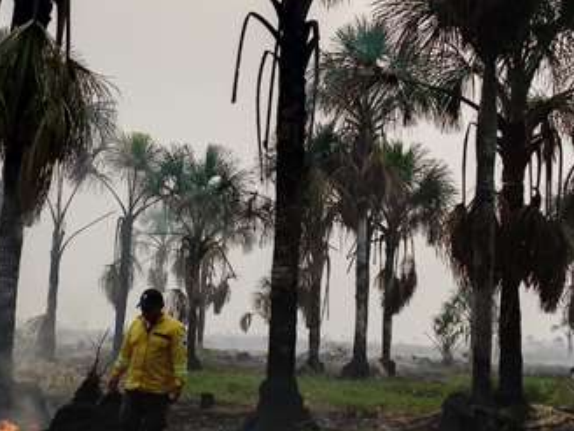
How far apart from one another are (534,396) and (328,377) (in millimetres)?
13764

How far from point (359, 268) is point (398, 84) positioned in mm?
16156

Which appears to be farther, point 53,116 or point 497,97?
point 497,97

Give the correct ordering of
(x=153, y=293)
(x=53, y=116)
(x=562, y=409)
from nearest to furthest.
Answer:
(x=153, y=293), (x=53, y=116), (x=562, y=409)

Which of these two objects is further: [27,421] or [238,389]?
[238,389]

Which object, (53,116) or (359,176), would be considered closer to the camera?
(53,116)

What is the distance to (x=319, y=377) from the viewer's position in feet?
114

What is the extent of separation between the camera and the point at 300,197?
15961mm

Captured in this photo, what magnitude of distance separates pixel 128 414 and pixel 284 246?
7331 mm

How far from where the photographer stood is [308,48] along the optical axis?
16.1 meters

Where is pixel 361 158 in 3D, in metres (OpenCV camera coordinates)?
(2.82, -2.19, 33.51)

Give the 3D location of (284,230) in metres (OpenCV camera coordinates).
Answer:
(-0.06, 0.26, 15.84)

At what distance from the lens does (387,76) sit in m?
18.1

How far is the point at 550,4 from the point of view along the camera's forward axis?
1630 cm

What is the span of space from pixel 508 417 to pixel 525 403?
503 centimetres

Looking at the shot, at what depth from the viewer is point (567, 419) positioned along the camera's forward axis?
16.9 meters

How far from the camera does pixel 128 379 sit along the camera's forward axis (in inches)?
342

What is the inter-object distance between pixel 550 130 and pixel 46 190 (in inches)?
365

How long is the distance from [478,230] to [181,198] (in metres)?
25.8

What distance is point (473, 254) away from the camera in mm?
15955

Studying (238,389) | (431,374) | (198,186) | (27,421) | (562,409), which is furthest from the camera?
(431,374)

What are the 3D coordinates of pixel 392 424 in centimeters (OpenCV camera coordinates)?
(214, 424, 1819)

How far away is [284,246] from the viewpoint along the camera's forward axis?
15765mm
